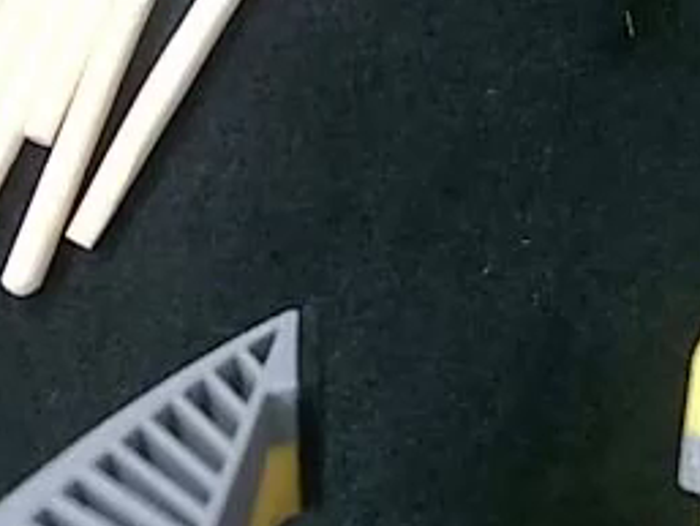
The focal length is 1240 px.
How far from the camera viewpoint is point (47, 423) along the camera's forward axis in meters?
0.174

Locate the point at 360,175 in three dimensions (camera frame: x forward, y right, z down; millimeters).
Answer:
(178, 2, -13)

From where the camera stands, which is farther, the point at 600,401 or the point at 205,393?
the point at 600,401

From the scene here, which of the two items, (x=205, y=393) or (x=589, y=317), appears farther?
(x=589, y=317)

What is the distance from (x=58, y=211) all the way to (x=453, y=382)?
6.2 centimetres

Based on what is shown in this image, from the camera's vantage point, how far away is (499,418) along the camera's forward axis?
167mm

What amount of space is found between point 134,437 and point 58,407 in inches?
2.65

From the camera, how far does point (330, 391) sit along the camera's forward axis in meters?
0.171

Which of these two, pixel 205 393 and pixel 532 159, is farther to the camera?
pixel 532 159

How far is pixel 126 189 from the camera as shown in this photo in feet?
0.595

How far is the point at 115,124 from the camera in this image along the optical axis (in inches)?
7.28

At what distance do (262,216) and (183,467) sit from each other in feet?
0.245

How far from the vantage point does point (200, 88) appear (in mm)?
185

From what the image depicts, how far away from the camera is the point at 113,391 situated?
0.174 m

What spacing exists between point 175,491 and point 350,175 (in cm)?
8.2

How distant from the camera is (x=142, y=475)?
0.347ft

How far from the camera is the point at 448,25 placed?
183 millimetres

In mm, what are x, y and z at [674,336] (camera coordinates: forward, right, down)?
(168, 44, 10)

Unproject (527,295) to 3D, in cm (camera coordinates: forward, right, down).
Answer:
(17.1, 2.4, 0.4)

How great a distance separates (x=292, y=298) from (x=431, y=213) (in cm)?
2.3

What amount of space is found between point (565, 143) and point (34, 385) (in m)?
0.082
